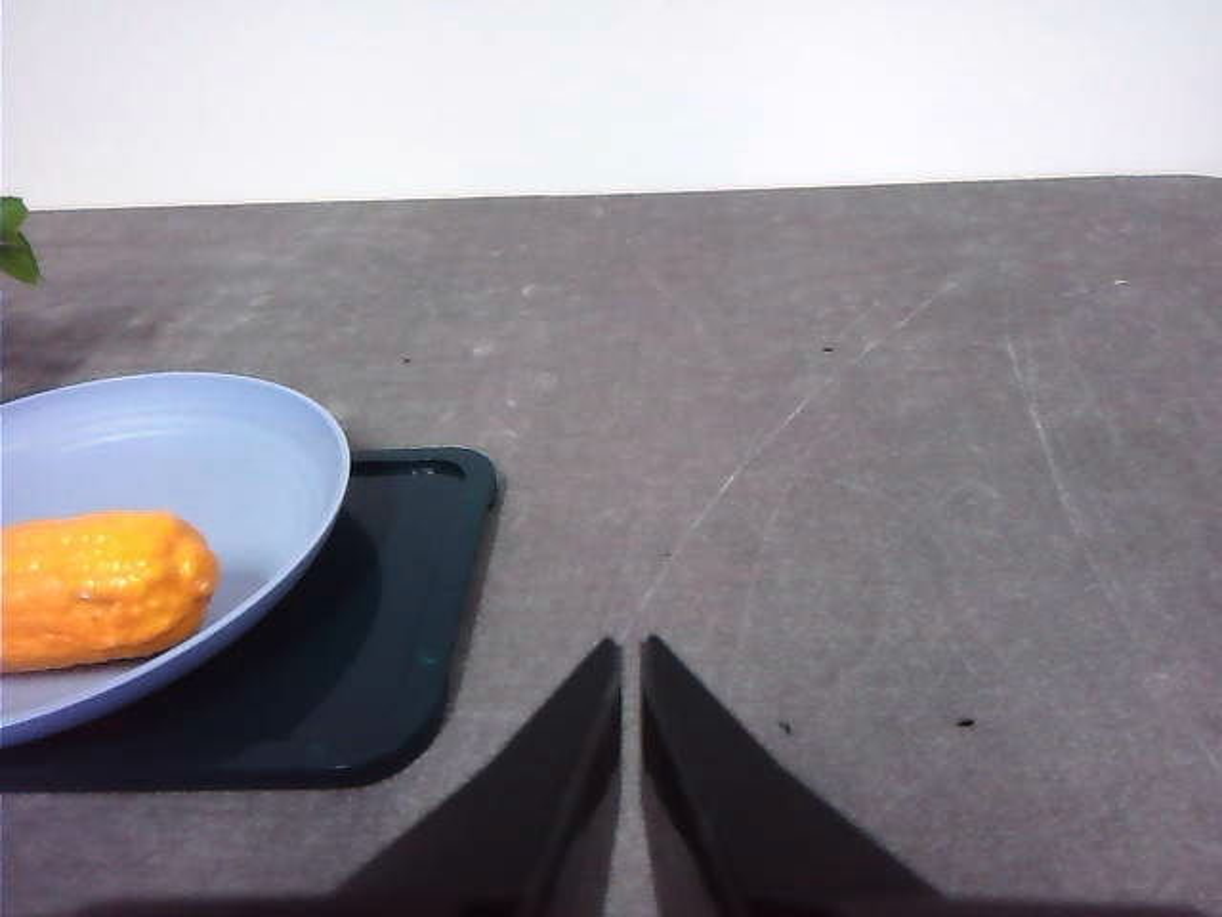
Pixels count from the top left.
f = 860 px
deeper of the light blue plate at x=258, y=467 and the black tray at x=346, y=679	light blue plate
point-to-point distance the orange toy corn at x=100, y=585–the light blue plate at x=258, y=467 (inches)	5
